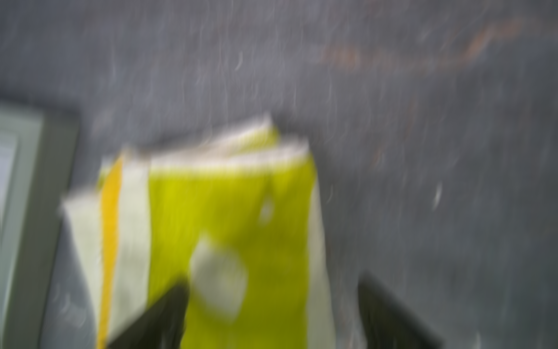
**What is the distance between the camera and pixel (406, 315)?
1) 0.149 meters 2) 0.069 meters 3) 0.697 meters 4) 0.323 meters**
2)

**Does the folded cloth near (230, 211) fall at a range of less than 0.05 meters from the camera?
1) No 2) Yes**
1)

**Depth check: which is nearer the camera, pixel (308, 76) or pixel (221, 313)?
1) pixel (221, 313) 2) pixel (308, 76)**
1)

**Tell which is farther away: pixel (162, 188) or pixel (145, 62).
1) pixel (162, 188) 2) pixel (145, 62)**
2)

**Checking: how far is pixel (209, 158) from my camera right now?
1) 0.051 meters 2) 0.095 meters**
2)

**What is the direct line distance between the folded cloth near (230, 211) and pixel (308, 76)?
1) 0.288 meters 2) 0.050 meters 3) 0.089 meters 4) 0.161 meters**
3)

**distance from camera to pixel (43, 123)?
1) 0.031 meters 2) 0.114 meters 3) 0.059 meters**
2)

